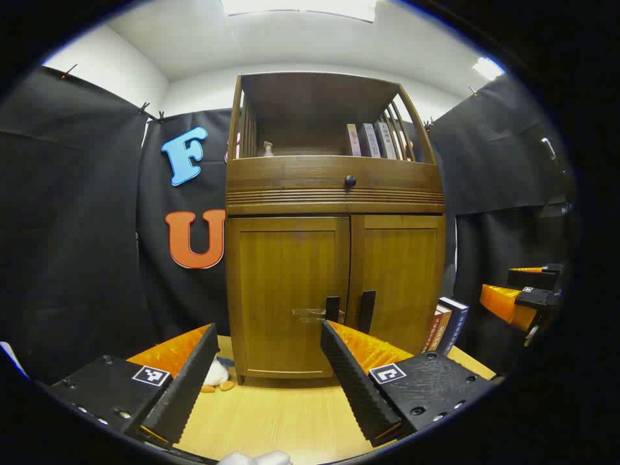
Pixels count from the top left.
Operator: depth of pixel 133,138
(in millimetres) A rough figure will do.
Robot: 583
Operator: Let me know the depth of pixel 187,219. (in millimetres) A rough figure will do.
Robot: 799
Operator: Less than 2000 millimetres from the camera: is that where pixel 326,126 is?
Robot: yep
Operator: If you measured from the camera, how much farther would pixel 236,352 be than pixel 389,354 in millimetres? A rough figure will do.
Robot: 328
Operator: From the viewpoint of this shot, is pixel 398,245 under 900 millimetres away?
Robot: yep
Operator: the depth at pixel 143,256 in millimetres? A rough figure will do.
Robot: 719
